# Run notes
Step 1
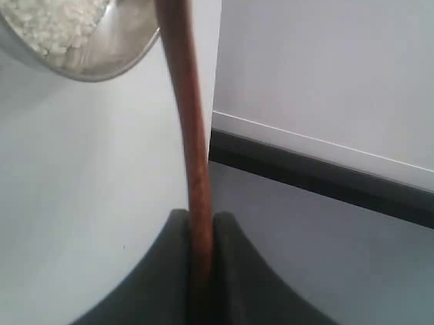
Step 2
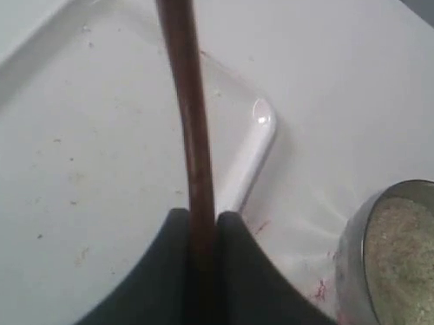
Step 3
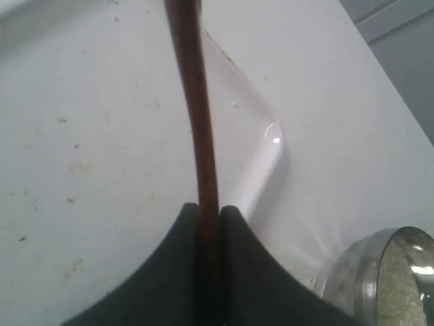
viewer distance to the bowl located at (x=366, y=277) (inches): 8
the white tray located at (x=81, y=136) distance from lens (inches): 8
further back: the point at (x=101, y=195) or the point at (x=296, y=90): point at (x=296, y=90)
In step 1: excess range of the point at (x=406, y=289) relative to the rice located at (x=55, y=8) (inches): 28
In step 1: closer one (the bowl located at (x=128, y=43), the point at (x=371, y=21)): bowl located at (x=128, y=43)
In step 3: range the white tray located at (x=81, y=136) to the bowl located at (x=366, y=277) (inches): 8
